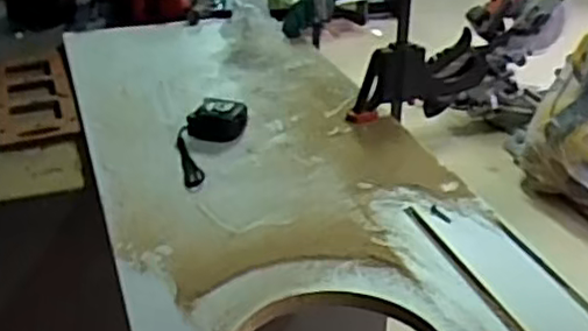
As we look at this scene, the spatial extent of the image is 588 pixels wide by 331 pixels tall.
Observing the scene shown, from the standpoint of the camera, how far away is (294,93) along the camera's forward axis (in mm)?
1012

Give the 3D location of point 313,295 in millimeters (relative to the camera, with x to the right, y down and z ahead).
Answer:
(17, 114, 665)

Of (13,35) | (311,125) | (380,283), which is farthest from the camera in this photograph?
(13,35)

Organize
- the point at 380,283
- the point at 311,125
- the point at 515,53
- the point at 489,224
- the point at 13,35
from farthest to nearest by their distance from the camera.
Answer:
the point at 515,53
the point at 13,35
the point at 311,125
the point at 489,224
the point at 380,283

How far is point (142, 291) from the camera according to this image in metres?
0.65

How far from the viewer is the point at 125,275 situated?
672 millimetres

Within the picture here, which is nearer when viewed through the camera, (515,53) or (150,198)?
(150,198)

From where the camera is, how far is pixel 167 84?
1.04 meters

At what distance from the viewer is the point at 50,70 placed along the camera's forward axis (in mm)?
1098

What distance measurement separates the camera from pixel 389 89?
37.49 inches

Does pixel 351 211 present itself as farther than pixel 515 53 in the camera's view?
No

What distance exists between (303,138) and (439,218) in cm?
20.6

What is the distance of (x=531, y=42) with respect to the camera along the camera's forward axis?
245.4 cm

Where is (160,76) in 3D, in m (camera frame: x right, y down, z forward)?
(-0.188, -0.125, 1.057)

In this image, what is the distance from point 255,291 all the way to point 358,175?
0.24 metres

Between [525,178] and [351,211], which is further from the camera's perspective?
[525,178]

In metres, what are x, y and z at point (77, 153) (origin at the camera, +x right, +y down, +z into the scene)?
(-0.259, -0.015, 0.894)

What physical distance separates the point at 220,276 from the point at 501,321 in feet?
0.80

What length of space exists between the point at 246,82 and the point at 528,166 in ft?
4.44

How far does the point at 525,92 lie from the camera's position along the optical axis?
8.492ft

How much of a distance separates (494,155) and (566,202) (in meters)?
0.28

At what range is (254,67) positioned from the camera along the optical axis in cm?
110.7

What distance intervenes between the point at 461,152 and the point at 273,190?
5.377 ft
